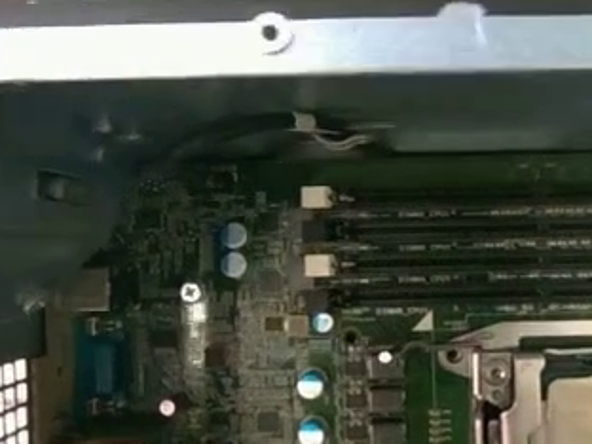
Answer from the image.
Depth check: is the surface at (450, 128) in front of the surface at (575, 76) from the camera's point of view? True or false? False
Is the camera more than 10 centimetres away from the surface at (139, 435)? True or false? True
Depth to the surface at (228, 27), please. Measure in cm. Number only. 9.1
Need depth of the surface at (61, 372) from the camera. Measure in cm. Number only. 22.5
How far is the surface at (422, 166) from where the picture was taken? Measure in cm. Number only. 22.7
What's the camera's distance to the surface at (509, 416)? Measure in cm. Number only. 22.3
